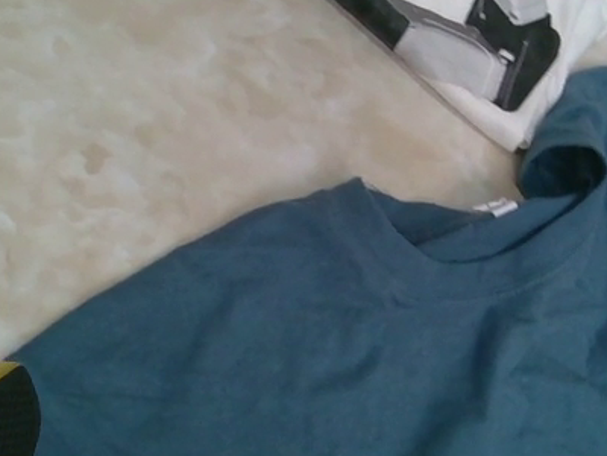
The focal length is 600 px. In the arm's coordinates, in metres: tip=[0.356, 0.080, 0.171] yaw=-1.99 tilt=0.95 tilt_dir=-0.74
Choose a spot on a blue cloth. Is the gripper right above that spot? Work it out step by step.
Blue cloth: at (360, 364)
Spot straight below the gripper: (162, 427)
Offset right in the image ≈ 0.082 m
Offset up in the image ≈ 0.027 m
Image right, in the arm's axes = (cos(yaw), sin(yaw)) = (cos(-1.99), sin(-1.99)) = (-0.407, -0.913)
Image up, in the arm's axes = (-sin(yaw), cos(yaw)) = (0.913, -0.407)
Move = offset right · image right + offset up · image up = 0.082 · (-0.407, -0.913) + 0.027 · (0.913, -0.407) = (-0.009, -0.086) m
New position = tip + move = (0.356, 0.080) + (-0.009, -0.086) = (0.347, -0.006) m
Distance to move = √((-0.009)² + (-0.086)²) = 0.086 m
Lined up (within 0.02 m)? 0.086 ≥ 0.02, so no
